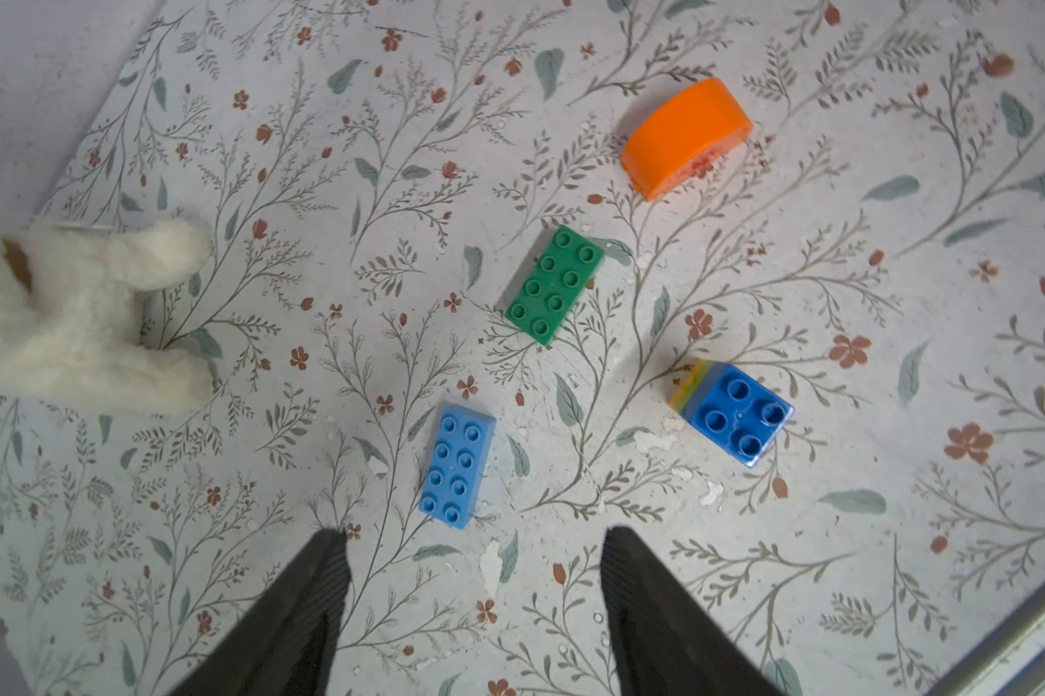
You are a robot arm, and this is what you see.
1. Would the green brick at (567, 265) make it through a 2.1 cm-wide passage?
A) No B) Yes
A
